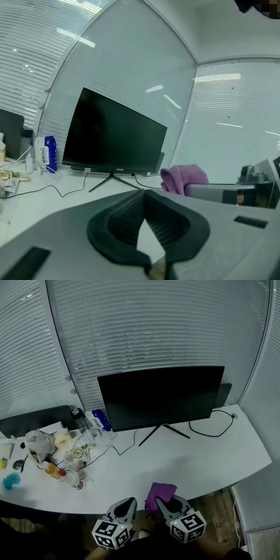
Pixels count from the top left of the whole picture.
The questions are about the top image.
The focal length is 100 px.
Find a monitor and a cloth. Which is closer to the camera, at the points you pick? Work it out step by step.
Monitor: pixel (113, 139), depth ≈ 52.0 cm
Cloth: pixel (183, 176), depth ≈ 15.8 cm
Depths: 15.8 < 52.0
Closer to the camera: cloth
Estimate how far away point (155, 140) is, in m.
0.718
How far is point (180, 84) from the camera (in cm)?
102.7
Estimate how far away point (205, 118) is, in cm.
102.5
